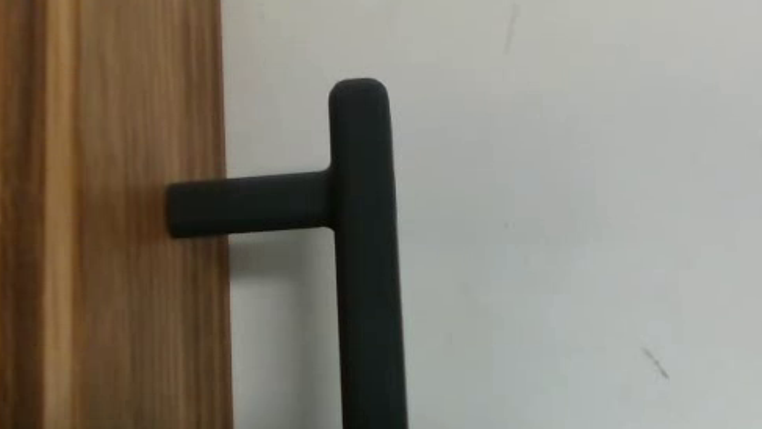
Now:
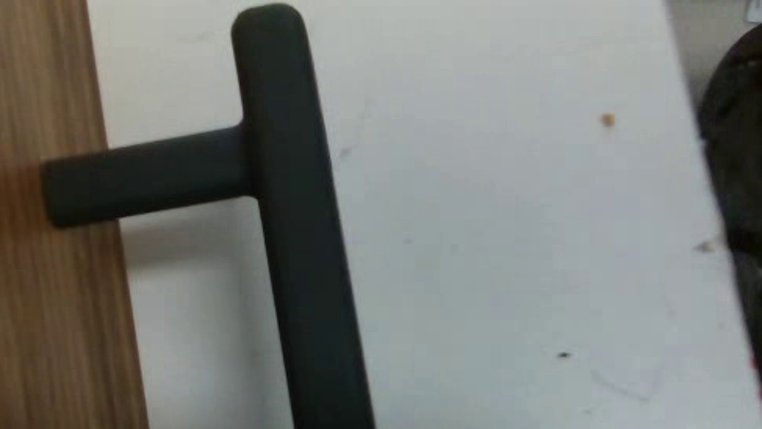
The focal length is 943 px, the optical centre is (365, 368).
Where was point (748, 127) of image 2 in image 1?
out of view
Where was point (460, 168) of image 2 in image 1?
out of view
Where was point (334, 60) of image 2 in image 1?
out of view
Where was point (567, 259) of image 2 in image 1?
out of view
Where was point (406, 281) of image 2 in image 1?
out of view
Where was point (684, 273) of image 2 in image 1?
out of view
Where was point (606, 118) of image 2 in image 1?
out of view
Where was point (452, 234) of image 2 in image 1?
out of view
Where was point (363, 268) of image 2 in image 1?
out of view
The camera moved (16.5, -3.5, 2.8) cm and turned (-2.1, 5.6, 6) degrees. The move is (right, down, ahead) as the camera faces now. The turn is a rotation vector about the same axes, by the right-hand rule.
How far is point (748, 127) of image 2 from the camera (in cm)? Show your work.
Match in image 1: out of view, so can't triangulate
Depth ≈ 63.2 cm
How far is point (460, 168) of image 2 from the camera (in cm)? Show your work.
Match in image 1: out of view, so can't triangulate
Depth ≈ 24.7 cm
